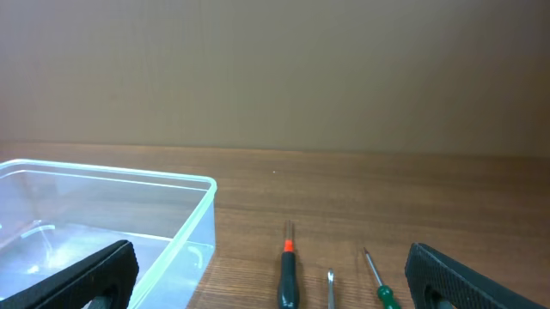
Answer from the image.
What lateral correction lines the TCP up with the screwdriver at column 384, row 292, in centimeters?
11.5 centimetres to the right.
What is the vertical displacement of the screwdriver at column 384, row 292 from the gripper axis in the tool frame, in centimeters?
17.8 centimetres down.
How far ahead of your fingertips is the screwdriver at column 384, row 292, counting only the way the gripper faces, in centimeters?
Approx. 13.0 centimetres.
